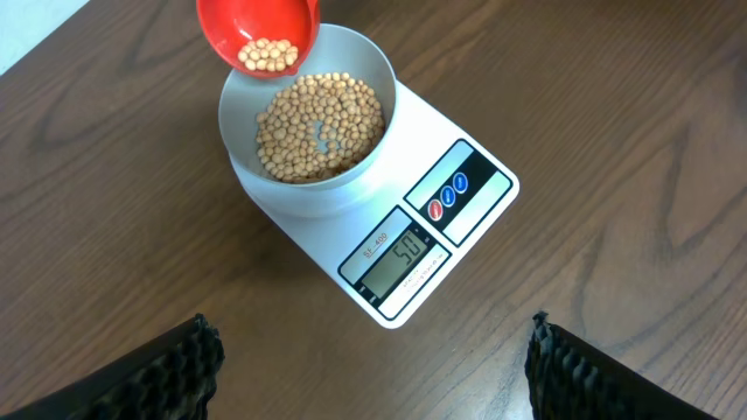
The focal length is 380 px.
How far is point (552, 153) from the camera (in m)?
0.309
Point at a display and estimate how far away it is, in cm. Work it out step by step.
Position in the image: (405, 252)
Edge pixels: (370, 290), (418, 238)
Size in the image = sqrt((418 - 370)^2 + (290 - 238)^2) = 71 px
Real size: about 5.2 cm
Depth = focal length * real size / size in the image = 380 * 5.2 / 71 = 27.8 cm
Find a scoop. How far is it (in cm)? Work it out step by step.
Position in the image: (237, 21)
Edge pixels: (207, 39), (314, 39)
Size in the image = 314 - 207 = 107 px
Real size: about 6.0 cm
Depth = focal length * real size / size in the image = 380 * 6.0 / 107 = 21.3 cm
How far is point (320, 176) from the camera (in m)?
0.276
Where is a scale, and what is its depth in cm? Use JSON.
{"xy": [388, 223], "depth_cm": 28.5}
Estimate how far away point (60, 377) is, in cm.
29.9
